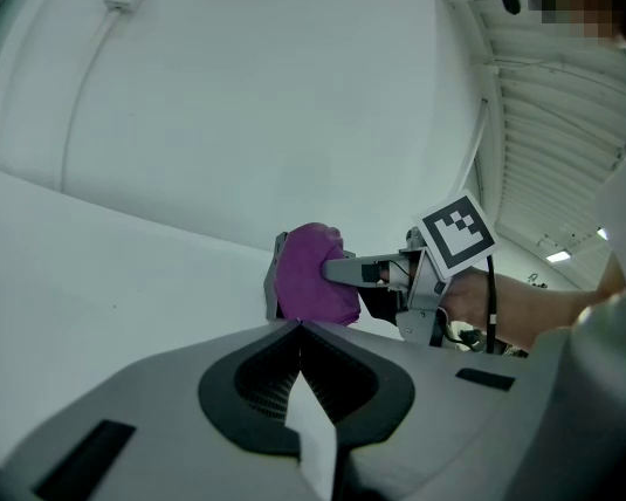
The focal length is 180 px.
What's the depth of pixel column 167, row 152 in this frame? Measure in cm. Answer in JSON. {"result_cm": 29.8}
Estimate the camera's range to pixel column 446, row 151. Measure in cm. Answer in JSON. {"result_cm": 93.2}
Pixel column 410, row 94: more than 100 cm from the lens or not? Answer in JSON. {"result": false}
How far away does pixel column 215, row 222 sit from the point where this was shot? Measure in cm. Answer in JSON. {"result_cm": 44.9}
